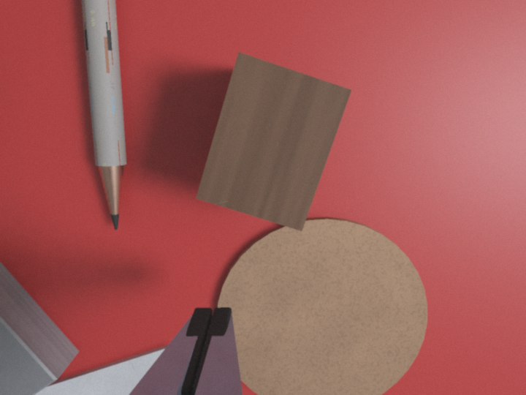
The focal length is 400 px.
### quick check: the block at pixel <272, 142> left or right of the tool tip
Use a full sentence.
To grasp the block at pixel <272, 142>, the jaws have to slide right.

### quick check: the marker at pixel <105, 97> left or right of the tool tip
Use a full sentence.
To grasp the marker at pixel <105, 97>, the jaws have to slide left.

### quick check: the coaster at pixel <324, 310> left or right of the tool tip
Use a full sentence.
To grasp the coaster at pixel <324, 310>, the jaws have to slide right.

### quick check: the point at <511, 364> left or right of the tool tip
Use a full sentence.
To grasp the point at <511, 364>, the jaws have to slide right.

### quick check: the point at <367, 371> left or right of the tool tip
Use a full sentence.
To grasp the point at <367, 371>, the jaws have to slide right.

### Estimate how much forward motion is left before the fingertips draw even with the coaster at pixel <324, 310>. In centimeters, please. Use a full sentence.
Measured along the approach axis, the fingertips are short of the coaster at pixel <324, 310> by 3.9 cm.

